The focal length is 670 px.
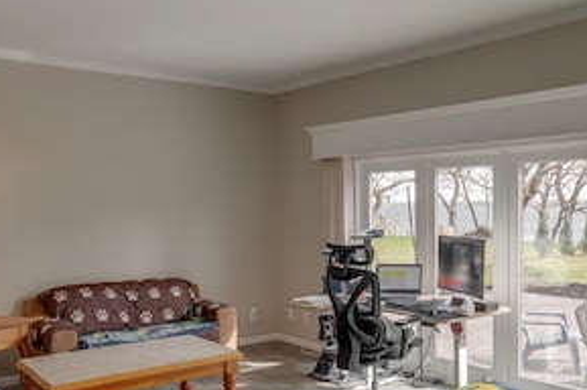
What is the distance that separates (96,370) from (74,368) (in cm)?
19

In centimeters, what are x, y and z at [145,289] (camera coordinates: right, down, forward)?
(-128, 86, 627)

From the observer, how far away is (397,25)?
4592 mm

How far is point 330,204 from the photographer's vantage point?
6.33 metres

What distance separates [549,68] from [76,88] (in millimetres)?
4047

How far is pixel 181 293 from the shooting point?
638 cm

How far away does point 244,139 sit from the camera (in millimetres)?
7156

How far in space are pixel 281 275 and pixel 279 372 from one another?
4.94ft

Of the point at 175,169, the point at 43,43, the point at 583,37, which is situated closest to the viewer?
the point at 583,37

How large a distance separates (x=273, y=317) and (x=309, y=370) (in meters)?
1.37

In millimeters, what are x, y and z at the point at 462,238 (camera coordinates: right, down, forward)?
(1302, 333, 5024)

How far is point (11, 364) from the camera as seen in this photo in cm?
597

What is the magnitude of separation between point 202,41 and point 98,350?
7.78 feet

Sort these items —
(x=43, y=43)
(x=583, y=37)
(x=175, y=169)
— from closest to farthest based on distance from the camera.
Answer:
(x=583, y=37)
(x=43, y=43)
(x=175, y=169)

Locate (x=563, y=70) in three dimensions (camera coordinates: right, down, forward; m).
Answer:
(1.73, -0.81, 4.14)

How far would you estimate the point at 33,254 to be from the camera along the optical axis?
20.0 feet

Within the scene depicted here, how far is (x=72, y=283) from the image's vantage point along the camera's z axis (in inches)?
245

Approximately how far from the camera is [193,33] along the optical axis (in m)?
5.09

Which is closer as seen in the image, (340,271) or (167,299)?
(340,271)

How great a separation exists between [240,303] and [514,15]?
413 cm

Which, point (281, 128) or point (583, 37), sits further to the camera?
point (281, 128)

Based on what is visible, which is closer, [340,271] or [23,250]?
[340,271]

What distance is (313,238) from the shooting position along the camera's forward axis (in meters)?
6.68
